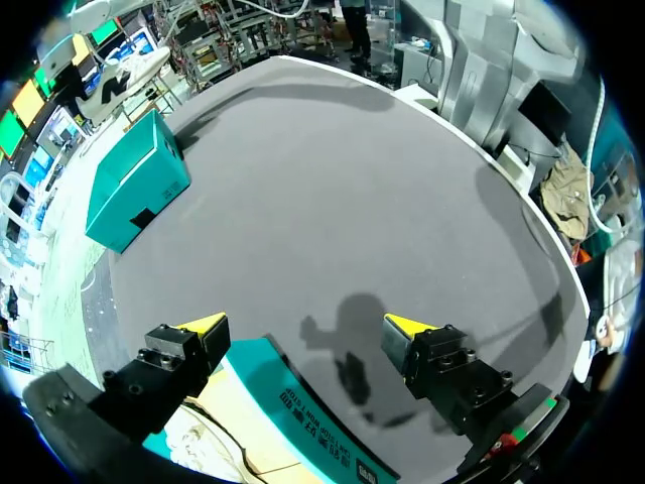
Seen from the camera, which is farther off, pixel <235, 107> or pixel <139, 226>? Pixel <235, 107>
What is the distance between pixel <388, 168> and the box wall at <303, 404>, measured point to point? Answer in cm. 42.5 cm
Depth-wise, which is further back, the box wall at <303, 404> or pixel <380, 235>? Pixel <380, 235>
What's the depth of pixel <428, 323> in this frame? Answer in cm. 27.5 cm
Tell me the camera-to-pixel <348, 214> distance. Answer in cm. 36.2 cm
